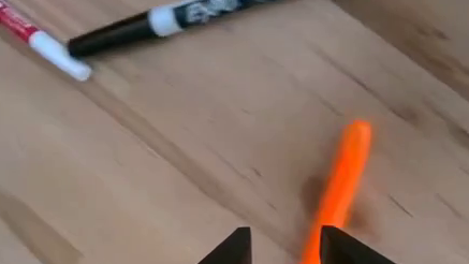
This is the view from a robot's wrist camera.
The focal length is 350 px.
> How far does the TCP still need to travel forward to reach the level of the black-and-white marker located at <185, 13> (inches)?
2.2 inches.
> How far does the TCP still need to travel forward to reach the level of the red-and-white marker located at <14, 26> (inches)?
3.3 inches.
> How far does the TCP still need to travel forward to reach the level of the orange marker located at <337, 202> (inches)?
1.3 inches.
> To aim the TCP right at the red-and-white marker located at <14, 26>, is that up or down in the image?
Up.
> Identify whether the red-and-white marker located at <14, 26> is left or right of the gripper in the image.
Left.
> how much to move the arm left or right and up or down so it lines up with the black-and-white marker located at <185, 13>
Give it in inches.
Left by 1.5 inches, up by 2.7 inches.
> Is the gripper lined up with the orange marker located at <337, 202> to within 0.37 inches? Answer yes or no.
No.
